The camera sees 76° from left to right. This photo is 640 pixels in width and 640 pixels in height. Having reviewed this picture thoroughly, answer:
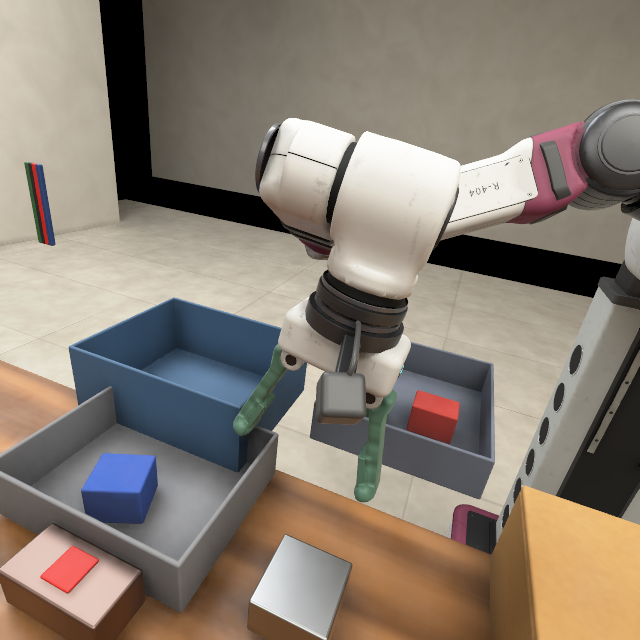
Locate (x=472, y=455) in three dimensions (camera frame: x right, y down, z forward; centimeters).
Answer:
(14.2, 12.6, 37.8)

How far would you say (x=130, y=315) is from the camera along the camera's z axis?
225.2 cm

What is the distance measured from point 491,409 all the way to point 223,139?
21.583 feet

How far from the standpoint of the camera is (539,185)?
1.419 ft

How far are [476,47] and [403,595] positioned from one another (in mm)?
5717

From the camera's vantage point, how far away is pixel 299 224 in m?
0.29

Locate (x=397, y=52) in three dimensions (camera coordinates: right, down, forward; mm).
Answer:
(939, -3242, 4934)

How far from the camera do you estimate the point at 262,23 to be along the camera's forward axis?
5.37 metres

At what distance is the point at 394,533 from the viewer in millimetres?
355

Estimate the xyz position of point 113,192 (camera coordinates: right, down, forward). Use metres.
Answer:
(-1.931, -1.192, 3.806)

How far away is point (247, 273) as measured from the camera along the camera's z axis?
3081 mm

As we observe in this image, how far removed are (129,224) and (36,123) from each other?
110.3cm

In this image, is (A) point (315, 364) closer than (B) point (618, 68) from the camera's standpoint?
Yes

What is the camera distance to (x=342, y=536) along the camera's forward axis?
1.138 feet

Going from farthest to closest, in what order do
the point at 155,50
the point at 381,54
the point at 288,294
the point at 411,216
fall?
the point at 155,50
the point at 381,54
the point at 288,294
the point at 411,216

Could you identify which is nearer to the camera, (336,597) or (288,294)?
(336,597)

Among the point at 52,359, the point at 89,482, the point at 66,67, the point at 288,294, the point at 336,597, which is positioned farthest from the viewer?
the point at 66,67

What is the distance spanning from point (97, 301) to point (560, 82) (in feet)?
16.82

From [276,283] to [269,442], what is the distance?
8.660 feet

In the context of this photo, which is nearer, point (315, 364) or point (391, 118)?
point (315, 364)

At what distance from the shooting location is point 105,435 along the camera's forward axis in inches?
16.08

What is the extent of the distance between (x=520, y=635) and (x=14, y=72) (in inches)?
152.67

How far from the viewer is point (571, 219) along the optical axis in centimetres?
490.6
